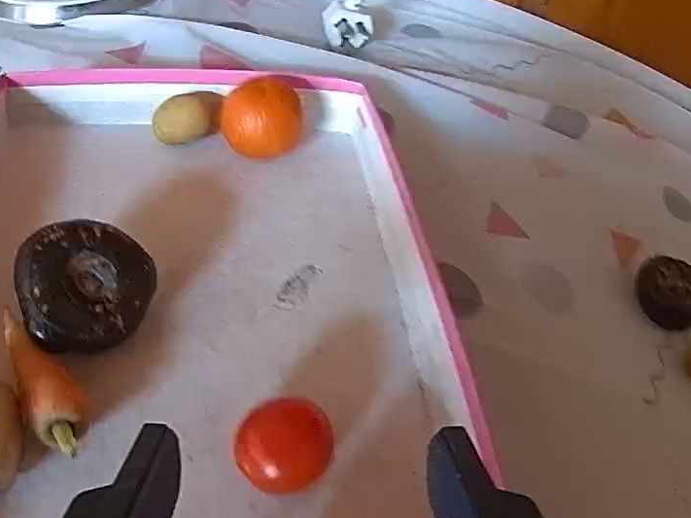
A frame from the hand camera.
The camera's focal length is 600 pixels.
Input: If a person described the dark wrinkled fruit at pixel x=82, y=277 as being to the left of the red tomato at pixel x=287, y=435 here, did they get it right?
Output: Yes.
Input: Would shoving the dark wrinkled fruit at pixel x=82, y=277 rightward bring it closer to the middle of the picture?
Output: Yes.
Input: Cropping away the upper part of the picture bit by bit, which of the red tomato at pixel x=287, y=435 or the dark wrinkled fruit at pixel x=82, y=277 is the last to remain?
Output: The red tomato.
